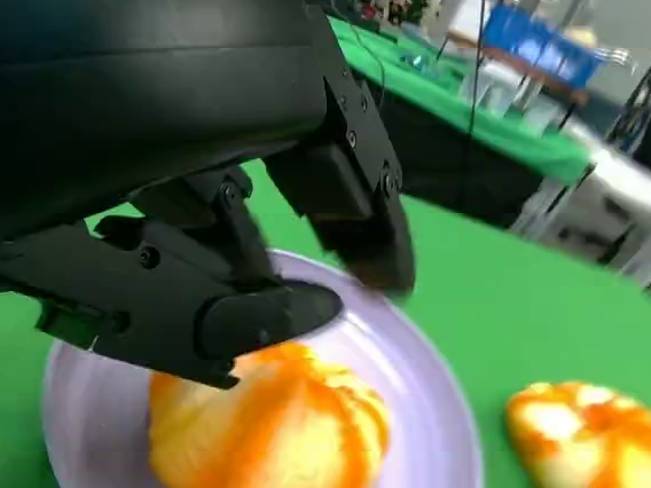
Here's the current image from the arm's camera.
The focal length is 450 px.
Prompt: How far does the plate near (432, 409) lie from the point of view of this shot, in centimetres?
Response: 24.4 centimetres

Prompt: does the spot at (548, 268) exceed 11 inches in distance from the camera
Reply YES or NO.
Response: YES

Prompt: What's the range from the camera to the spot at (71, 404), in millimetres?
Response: 167 millimetres

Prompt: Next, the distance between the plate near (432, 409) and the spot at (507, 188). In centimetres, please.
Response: 72.9 centimetres

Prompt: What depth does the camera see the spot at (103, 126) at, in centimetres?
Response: 5.6 centimetres

